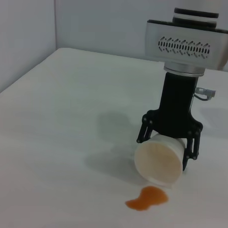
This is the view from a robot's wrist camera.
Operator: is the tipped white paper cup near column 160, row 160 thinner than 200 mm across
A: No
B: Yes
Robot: B: Yes
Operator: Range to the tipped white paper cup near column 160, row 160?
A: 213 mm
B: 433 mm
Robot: B: 433 mm
